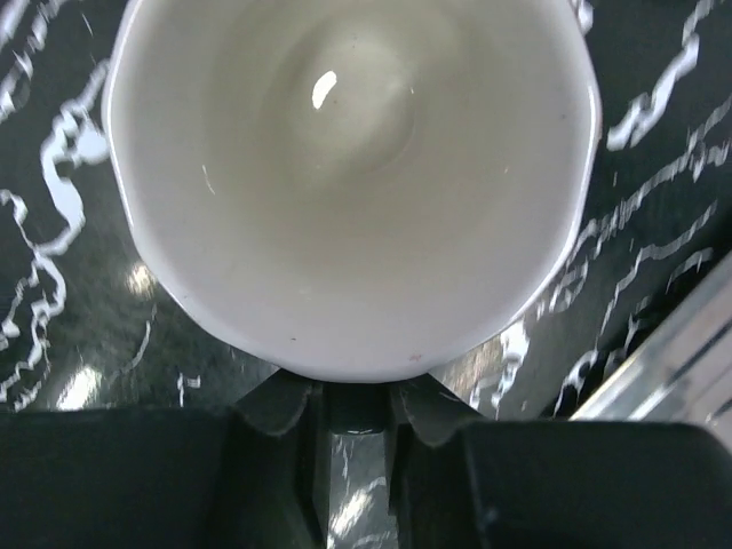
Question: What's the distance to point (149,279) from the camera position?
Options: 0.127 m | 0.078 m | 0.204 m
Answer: 0.204 m

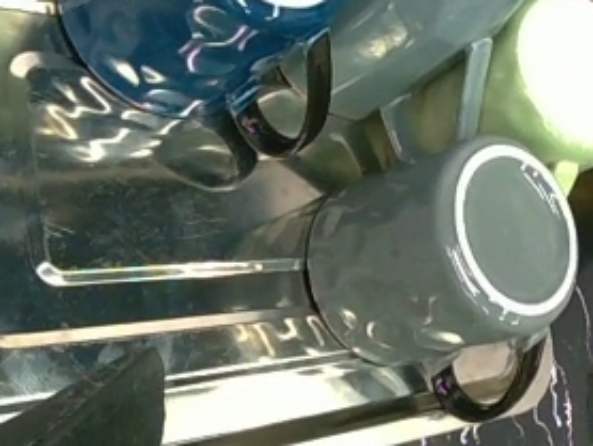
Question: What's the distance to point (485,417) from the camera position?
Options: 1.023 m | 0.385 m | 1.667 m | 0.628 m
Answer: 0.385 m

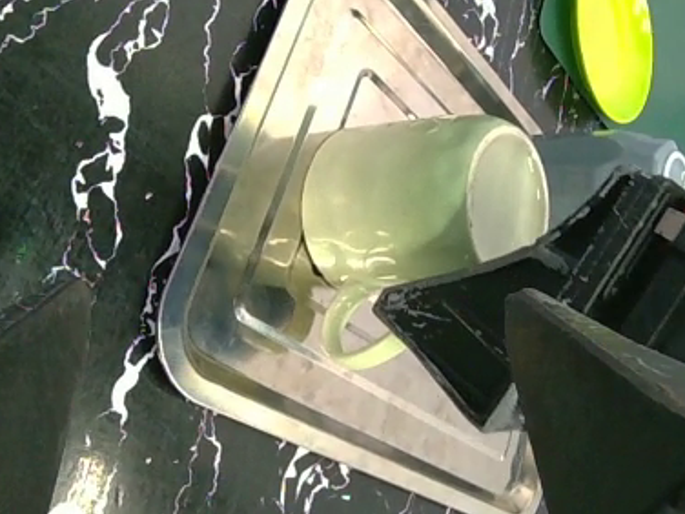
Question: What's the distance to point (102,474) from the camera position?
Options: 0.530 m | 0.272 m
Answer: 0.272 m

